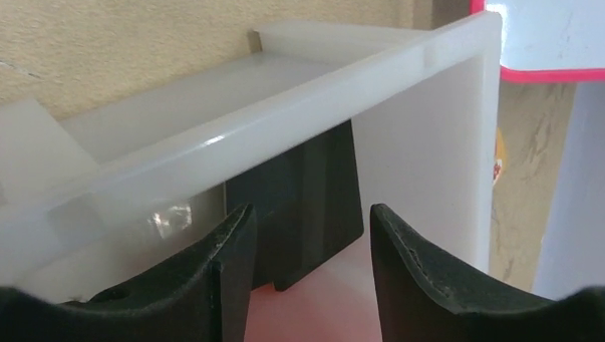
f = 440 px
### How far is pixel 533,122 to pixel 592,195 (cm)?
approx 14.9 cm

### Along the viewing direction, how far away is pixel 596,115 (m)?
0.407 m.

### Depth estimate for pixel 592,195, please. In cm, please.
About 42.7 cm.

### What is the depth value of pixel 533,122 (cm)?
It's roughly 34.5 cm from the lens.

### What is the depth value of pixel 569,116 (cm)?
I'd say 39.2 cm.

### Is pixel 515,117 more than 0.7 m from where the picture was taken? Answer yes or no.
no

